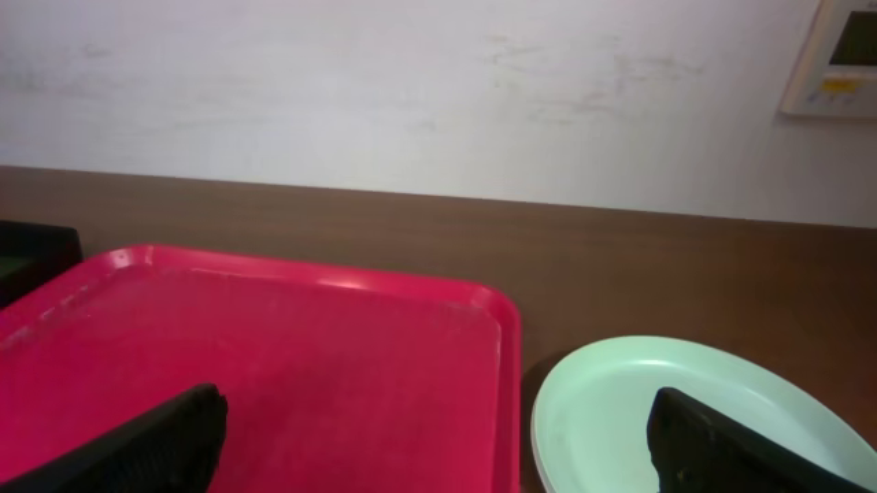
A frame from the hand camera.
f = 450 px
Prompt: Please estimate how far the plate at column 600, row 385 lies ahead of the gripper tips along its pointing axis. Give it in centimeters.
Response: 16.8 cm.

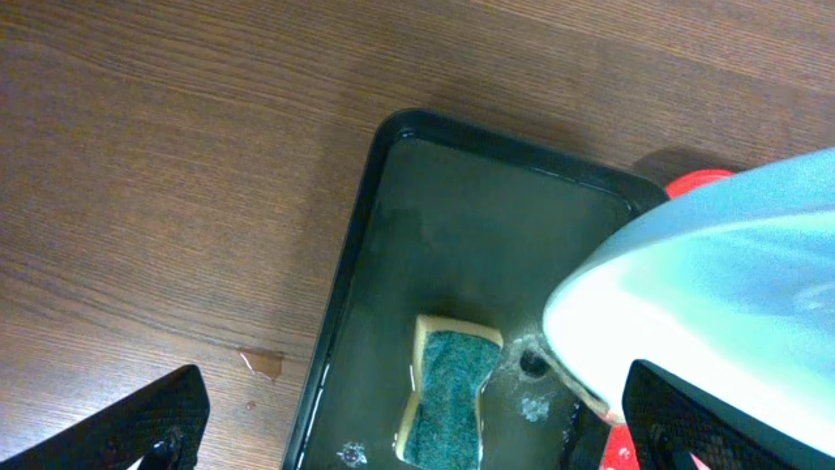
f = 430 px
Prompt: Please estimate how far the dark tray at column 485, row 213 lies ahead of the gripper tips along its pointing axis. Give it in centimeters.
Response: 19.7 cm.

